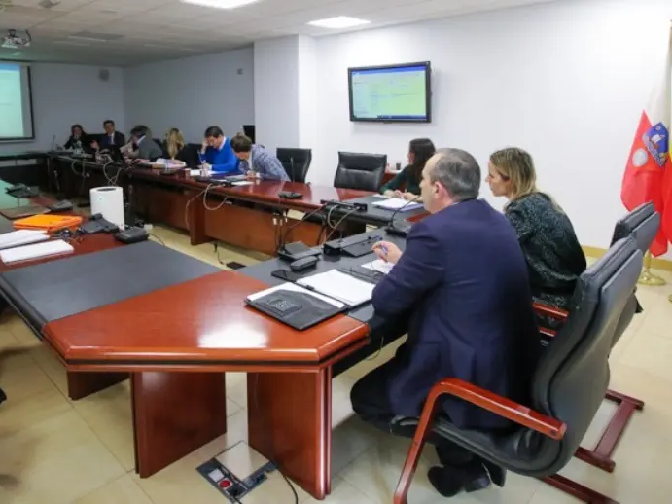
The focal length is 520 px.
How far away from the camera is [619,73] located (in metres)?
4.56

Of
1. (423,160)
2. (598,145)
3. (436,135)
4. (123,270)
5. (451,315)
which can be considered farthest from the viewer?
(436,135)

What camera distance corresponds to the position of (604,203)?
481 centimetres

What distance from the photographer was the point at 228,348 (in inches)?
51.9

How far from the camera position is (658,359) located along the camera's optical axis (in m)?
2.93

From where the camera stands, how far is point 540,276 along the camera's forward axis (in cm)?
222

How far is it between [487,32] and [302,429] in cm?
476

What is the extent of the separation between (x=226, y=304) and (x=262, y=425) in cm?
54

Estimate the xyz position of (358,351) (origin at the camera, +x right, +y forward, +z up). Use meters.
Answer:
(0.07, 1.77, -0.33)

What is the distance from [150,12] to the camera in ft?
16.1

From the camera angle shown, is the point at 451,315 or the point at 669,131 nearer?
the point at 451,315

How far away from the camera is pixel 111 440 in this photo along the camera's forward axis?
200cm

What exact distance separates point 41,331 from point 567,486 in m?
1.77

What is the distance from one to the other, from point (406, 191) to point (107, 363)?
2.91 m

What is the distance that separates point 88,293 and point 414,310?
1058 mm

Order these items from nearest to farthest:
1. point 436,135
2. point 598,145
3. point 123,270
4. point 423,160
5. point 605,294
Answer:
point 605,294
point 123,270
point 423,160
point 598,145
point 436,135

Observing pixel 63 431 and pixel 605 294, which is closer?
pixel 605 294

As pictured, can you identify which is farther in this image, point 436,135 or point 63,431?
point 436,135

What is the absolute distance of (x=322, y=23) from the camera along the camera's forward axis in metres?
5.88

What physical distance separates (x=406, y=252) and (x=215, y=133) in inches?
173

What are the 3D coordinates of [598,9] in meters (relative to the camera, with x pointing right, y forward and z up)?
(2.17, 4.59, 2.02)

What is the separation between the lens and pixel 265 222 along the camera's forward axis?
14.2ft

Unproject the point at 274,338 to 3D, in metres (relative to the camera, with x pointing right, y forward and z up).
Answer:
(-0.17, 1.40, -0.23)
